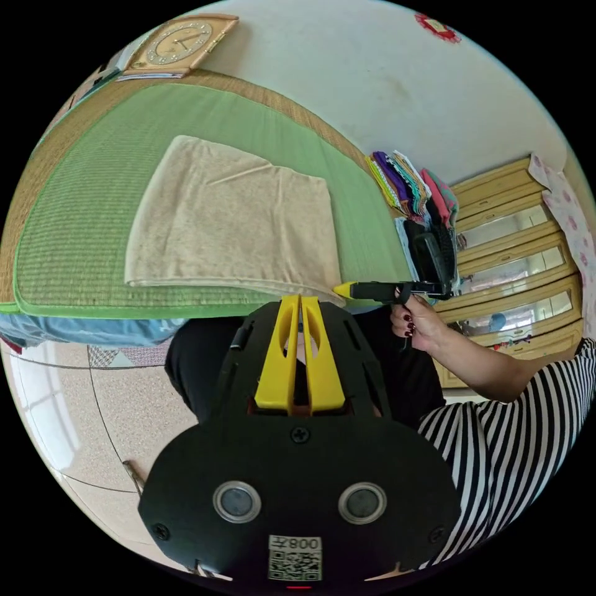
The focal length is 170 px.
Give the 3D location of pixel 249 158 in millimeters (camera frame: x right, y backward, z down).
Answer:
(-128, -325, -355)

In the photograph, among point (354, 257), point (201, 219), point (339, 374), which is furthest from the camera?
point (354, 257)

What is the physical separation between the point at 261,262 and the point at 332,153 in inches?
32.01

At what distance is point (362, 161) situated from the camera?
3.191ft

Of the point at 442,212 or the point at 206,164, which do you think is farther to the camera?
the point at 442,212

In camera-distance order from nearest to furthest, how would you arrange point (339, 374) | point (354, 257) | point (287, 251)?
point (339, 374), point (287, 251), point (354, 257)

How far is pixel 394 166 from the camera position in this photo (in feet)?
3.05

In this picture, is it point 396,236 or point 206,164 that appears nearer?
point 206,164

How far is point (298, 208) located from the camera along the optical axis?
406mm

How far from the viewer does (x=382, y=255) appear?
66.7 centimetres

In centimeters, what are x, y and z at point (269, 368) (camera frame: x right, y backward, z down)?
(-1.4, -7.4, 2.8)

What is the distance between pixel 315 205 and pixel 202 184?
303mm

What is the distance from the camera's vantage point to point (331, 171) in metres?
0.61

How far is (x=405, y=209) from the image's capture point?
3.692 feet

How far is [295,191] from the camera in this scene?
406 mm

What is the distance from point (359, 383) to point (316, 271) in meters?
0.34

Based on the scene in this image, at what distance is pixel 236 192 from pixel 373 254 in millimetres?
513

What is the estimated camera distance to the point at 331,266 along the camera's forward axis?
0.43 m

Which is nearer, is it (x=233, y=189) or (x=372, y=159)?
(x=233, y=189)

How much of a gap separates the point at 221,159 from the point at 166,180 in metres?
0.14

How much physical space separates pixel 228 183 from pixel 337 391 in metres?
0.40

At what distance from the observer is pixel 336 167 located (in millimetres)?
656

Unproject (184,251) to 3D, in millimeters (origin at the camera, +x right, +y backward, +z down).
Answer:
(-175, -219, -79)
